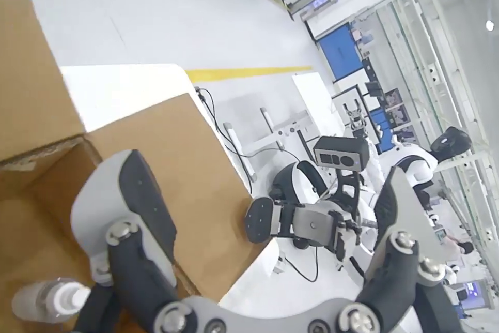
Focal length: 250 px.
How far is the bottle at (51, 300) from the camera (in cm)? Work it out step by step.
Physical size ≈ 3.7 cm
Edges: (48, 280), (55, 323)
Apparent size = sqrt((55 - 48)^2 + (323 - 280)^2) = 44 px
Depth = focal length * physical size / apparent size = 250 * 3.7 / 44 = 21.0 cm
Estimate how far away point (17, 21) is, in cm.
17.7
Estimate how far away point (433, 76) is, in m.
5.683
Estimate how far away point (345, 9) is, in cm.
519.2
